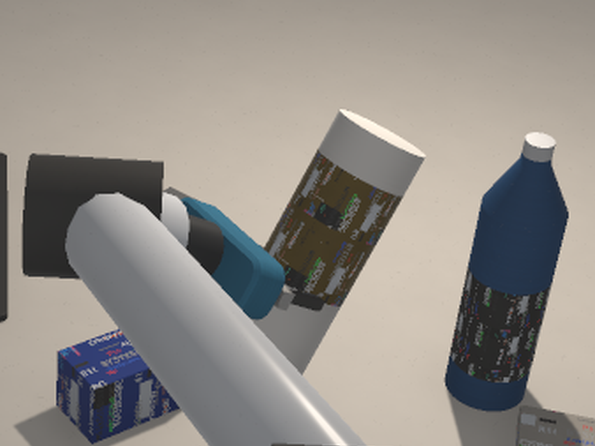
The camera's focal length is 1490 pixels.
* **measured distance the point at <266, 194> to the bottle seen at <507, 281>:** 0.49 m
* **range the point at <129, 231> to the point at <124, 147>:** 0.90 m
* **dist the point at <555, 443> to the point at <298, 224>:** 0.41 m
